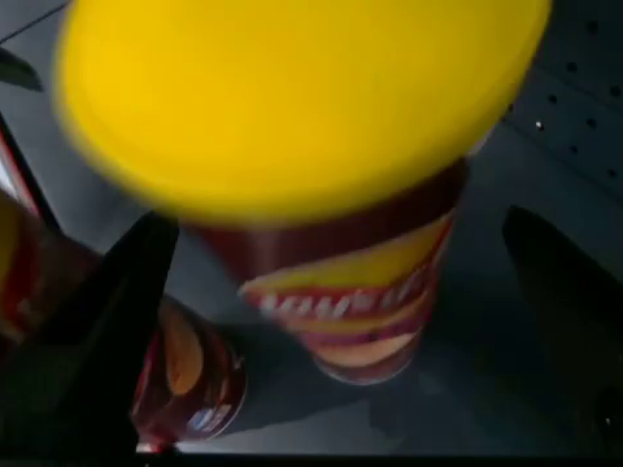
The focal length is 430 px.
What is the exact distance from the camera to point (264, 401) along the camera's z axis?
0.732ft

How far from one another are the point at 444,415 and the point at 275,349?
0.303 feet

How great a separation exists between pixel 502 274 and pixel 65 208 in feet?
0.966

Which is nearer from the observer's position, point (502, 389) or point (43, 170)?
point (502, 389)

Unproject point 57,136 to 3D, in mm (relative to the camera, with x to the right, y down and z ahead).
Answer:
(-206, -78, 341)

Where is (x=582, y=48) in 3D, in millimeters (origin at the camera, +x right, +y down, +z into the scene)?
(135, -92, 213)

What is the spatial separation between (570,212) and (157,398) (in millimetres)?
238

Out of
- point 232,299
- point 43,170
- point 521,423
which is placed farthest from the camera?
point 43,170

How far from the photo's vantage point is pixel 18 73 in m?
0.214

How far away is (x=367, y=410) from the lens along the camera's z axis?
214 millimetres

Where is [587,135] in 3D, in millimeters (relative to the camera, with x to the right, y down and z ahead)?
(154, -55, 240)

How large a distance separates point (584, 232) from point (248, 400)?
0.683 feet

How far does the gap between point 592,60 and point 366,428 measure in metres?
0.214

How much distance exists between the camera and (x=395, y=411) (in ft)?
0.695

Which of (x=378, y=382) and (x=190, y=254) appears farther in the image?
(x=190, y=254)

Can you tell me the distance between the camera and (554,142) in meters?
0.259

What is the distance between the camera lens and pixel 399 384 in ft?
0.713

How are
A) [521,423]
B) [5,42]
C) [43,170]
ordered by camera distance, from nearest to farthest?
[521,423] < [43,170] < [5,42]

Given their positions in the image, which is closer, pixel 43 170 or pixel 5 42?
pixel 43 170

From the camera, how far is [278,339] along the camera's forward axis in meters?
0.239

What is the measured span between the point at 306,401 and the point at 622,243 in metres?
0.193

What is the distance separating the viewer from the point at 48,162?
0.329 metres

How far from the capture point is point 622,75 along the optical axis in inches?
8.08
